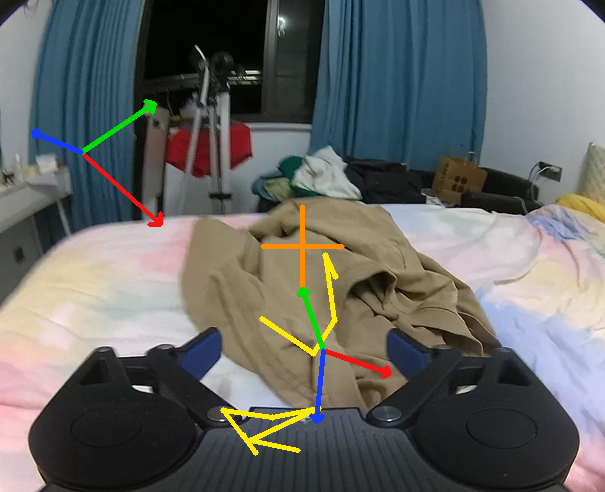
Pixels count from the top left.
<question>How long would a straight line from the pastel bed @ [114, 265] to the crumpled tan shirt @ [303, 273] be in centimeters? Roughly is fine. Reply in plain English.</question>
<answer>Going straight from the pastel bed @ [114, 265] to the crumpled tan shirt @ [303, 273] covers 27 centimeters.</answer>
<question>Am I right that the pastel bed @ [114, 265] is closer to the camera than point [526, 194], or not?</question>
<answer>Yes.</answer>
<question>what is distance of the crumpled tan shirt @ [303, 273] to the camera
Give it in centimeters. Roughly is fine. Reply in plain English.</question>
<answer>The camera depth at the crumpled tan shirt @ [303, 273] is 29 centimeters.</answer>
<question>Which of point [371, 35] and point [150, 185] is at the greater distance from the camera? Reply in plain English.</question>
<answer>In terms of distance to the camera, between point [371, 35] and point [150, 185] the larger belongs to point [371, 35].</answer>
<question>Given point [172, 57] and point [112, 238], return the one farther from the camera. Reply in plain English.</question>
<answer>Depth comparison of point [172, 57] and point [112, 238]: the farther is point [172, 57].</answer>
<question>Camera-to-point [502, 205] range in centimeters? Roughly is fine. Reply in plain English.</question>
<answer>Point [502, 205] lies at roughly 110 centimeters from the camera.</answer>
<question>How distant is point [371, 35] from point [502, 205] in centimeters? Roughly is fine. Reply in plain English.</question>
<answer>Straight-line distance, point [502, 205] to point [371, 35]: 127 centimeters.</answer>
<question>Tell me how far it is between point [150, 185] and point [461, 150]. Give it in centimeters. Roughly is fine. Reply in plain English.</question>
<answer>A straight line from point [150, 185] to point [461, 150] would be 201 centimeters long.</answer>
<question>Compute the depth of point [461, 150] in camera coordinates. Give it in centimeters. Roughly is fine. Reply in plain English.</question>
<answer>The z-distance from the camera to point [461, 150] is 176 centimeters.</answer>
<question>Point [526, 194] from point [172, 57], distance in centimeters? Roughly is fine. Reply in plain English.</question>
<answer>The direct distance between point [526, 194] and point [172, 57] works out to 250 centimeters.</answer>
